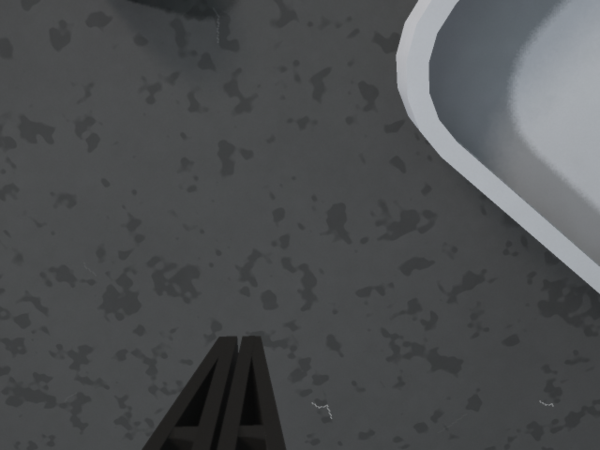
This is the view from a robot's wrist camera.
Is it pixel (495, 429) or pixel (233, 0) that's closer to the camera?
=> pixel (233, 0)
which is deeper pixel (100, 375) or pixel (372, 76)
=> pixel (100, 375)
Find the depth of pixel (357, 21). In inches, please.
=> 7.8
Estimate depth: pixel (93, 21). In inches, please.
=> 7.9
Quick one: depth of pixel (48, 379), in inches?
=> 9.9
What is the true 3D distance from pixel (100, 375) to pixel (233, 0), in inches?
=> 6.4
